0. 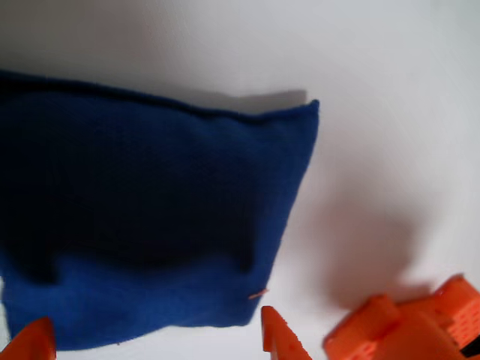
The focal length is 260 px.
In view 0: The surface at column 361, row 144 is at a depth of 117mm.
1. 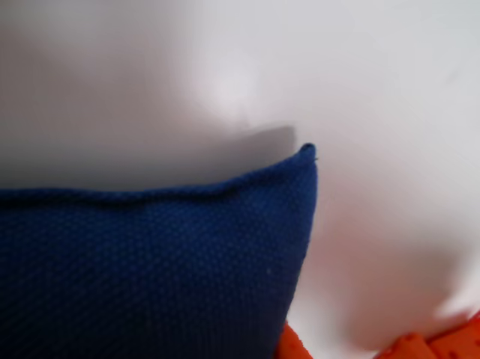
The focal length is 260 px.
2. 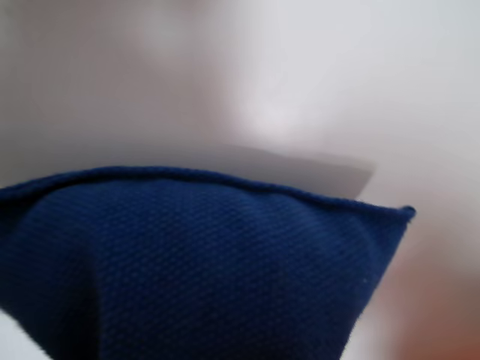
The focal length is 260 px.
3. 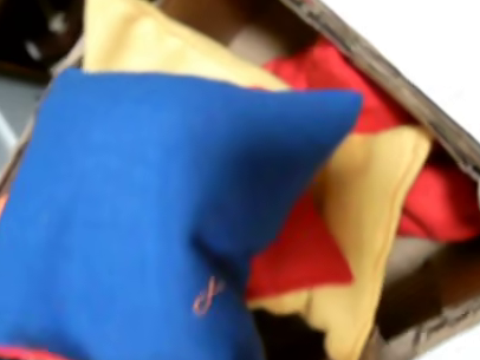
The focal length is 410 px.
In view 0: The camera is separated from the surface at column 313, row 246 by 140mm.
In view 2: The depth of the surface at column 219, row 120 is 83mm.
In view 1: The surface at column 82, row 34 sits 59mm from the camera.
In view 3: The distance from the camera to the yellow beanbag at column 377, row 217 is 141mm.
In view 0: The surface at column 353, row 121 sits 111mm from the camera.
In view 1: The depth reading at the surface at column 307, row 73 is 77mm.
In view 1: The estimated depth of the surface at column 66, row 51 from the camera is 60mm.
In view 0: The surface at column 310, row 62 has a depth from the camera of 99mm.
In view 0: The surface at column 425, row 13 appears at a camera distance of 102mm.
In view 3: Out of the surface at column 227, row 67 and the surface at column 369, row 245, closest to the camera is the surface at column 369, row 245.
